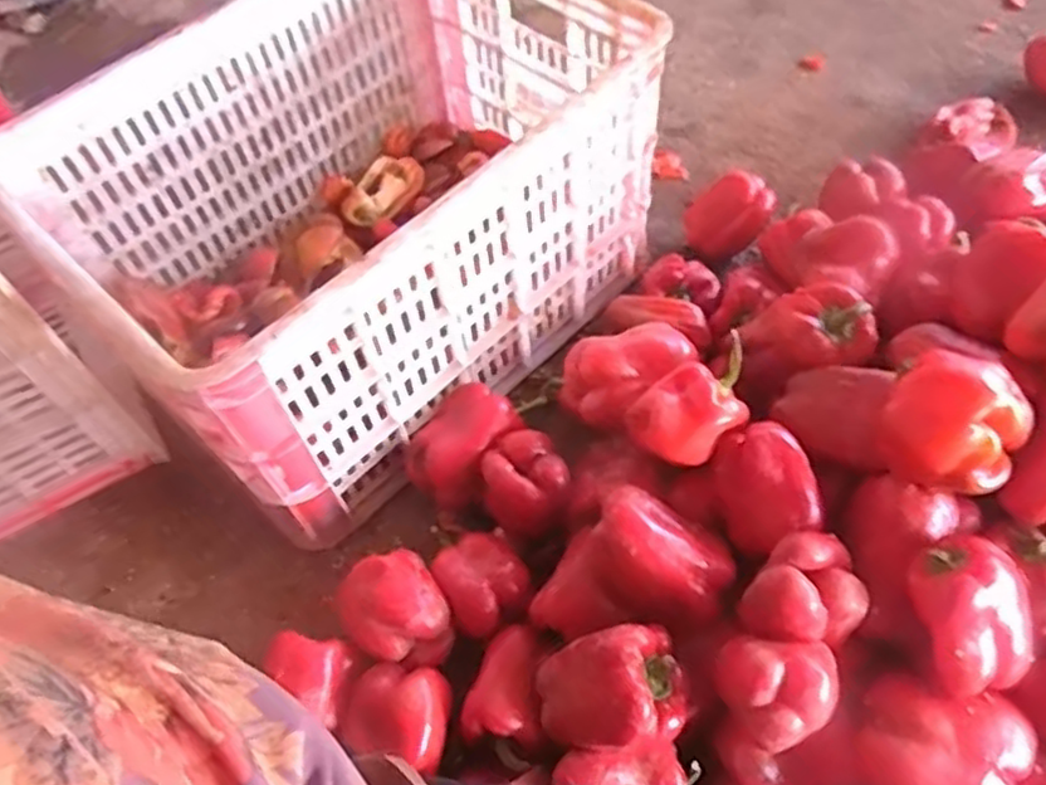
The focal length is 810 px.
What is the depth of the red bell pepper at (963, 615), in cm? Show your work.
Edge pixels: (971, 534), (971, 697)
Actual size ≈ 11.6 cm
Size in the image = 697 - 534 = 163 px
Distance from the camera = focal length * actual size / size in the image = 810 * 11.6 / 163 = 57.6 cm
